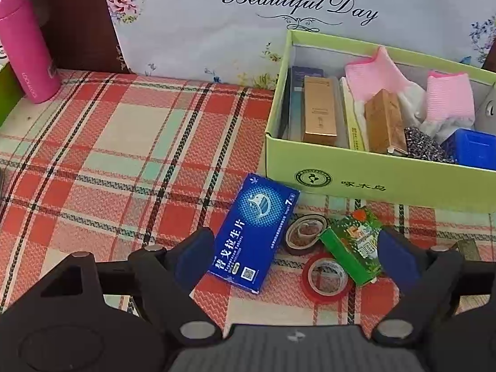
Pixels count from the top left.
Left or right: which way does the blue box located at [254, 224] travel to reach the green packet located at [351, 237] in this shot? Right.
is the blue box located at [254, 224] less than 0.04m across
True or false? False.
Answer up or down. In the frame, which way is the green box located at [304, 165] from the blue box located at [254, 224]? Up.
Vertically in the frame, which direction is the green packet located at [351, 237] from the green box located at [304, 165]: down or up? Down.
